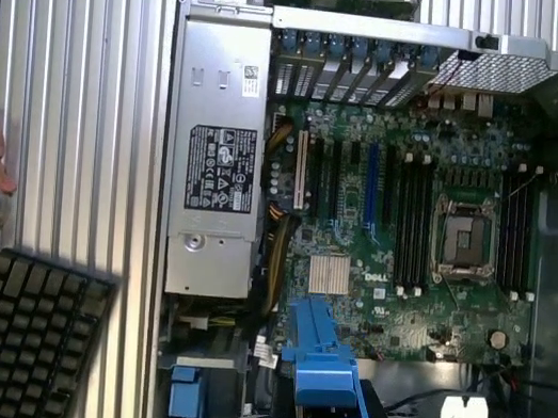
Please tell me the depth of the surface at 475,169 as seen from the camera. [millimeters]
~485 mm
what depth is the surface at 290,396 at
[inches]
~4.6 in
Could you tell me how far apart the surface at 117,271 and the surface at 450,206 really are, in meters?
~0.386 m
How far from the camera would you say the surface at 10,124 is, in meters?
~0.478 m
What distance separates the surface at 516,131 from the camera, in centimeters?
~49.0 cm
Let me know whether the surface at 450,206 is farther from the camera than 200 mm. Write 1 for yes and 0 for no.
1
